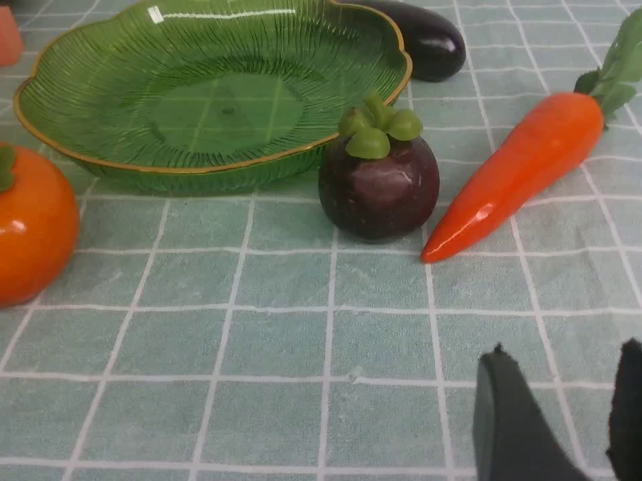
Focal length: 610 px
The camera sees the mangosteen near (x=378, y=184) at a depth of 288 millimetres.
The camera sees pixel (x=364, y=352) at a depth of 267 millimetres.
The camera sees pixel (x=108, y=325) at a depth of 287 millimetres.
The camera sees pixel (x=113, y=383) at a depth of 263 millimetres.
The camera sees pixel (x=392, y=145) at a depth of 293 millimetres.
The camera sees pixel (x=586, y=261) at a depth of 302 millimetres.
